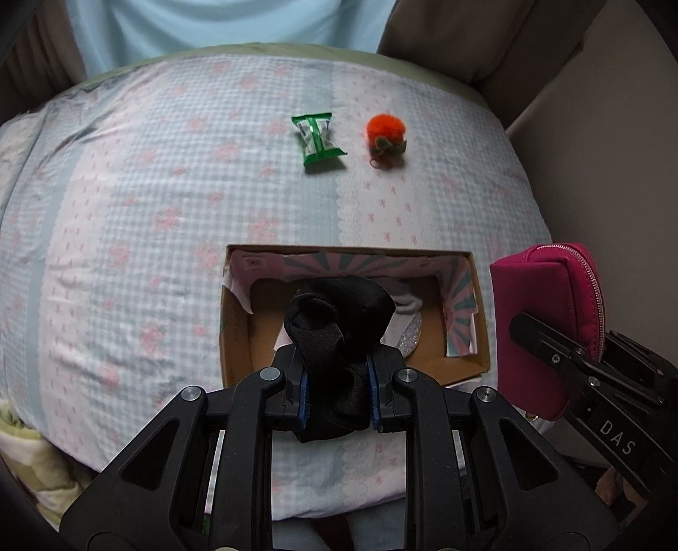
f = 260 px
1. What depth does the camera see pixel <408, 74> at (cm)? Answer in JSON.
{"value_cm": 59.0}
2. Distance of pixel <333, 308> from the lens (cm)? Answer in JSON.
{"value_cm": 8.8}
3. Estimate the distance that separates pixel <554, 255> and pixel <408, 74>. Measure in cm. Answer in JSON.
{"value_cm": 72.6}
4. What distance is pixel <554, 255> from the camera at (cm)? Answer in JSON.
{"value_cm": 9.7}
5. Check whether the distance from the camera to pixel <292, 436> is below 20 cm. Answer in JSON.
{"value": false}
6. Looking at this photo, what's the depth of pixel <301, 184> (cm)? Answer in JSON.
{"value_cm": 42.1}
